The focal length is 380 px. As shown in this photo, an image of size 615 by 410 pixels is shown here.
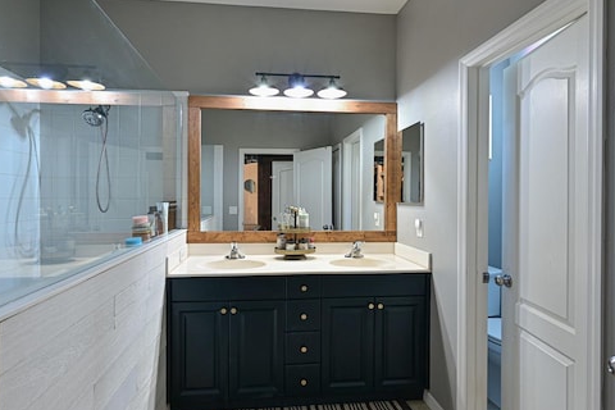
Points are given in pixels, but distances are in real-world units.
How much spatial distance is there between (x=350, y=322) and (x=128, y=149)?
5.37ft

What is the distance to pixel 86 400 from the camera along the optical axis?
3.91ft

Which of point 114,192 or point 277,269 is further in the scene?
point 277,269

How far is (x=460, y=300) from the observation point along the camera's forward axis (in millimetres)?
1997

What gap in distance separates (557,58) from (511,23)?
0.25 m

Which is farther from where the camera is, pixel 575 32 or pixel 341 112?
pixel 341 112

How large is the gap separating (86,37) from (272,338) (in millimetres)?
1851

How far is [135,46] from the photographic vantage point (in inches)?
103

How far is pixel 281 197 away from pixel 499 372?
1.81 m

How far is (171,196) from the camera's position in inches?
99.5

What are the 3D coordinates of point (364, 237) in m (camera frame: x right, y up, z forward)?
(0.43, -0.25, 2.90)

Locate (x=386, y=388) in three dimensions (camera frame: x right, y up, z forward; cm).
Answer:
(49, -115, 240)

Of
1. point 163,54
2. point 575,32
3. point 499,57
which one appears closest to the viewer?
point 575,32

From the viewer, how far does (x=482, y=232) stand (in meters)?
1.94

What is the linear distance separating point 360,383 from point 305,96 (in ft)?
6.65

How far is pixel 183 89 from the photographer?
107 inches

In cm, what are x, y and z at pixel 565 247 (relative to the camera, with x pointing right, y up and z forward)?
(96, -16, 145)

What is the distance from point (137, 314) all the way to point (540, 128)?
193cm

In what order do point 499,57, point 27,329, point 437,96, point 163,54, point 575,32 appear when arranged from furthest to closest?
point 163,54
point 437,96
point 499,57
point 575,32
point 27,329

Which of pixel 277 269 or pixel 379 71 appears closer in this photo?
pixel 277 269

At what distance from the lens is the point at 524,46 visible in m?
1.59

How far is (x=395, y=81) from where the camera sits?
2946mm

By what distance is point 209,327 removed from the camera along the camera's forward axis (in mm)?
2246
